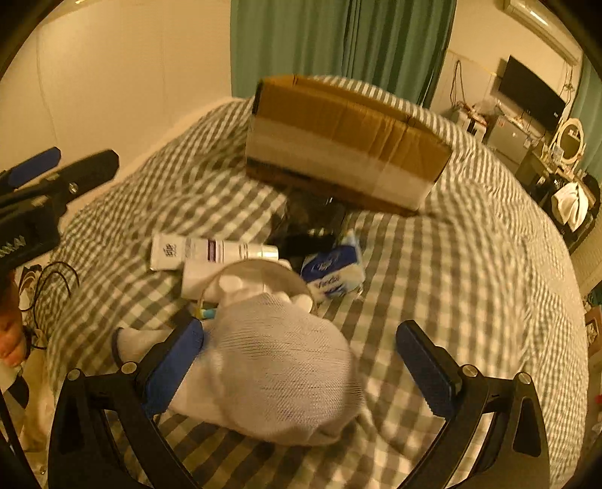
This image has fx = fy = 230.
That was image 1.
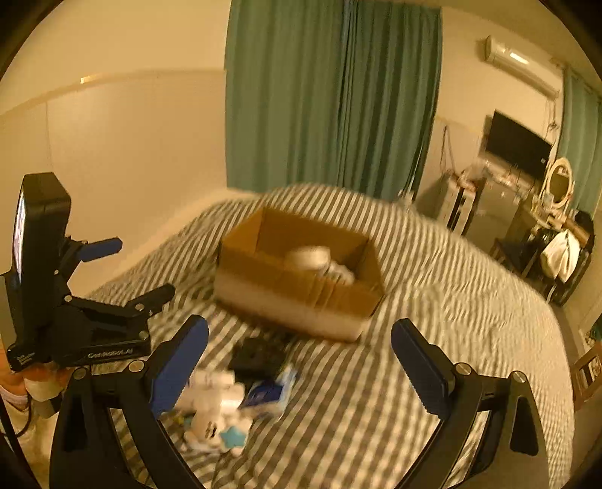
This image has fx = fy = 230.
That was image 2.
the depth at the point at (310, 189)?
About 60.1 centimeters.
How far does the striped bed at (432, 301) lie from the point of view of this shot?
About 36.2 centimeters.
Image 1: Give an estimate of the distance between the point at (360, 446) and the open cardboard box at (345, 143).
About 24.1 centimeters.
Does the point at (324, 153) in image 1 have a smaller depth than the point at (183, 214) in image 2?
Yes.
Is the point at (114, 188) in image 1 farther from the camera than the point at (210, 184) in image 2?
No.
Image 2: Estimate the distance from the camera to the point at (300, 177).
About 175.1 centimeters.
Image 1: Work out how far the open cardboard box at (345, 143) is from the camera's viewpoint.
About 20.8 centimeters.
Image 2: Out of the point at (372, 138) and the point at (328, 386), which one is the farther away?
The point at (372, 138).
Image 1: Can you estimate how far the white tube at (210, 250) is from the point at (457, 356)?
About 20.1 centimeters.
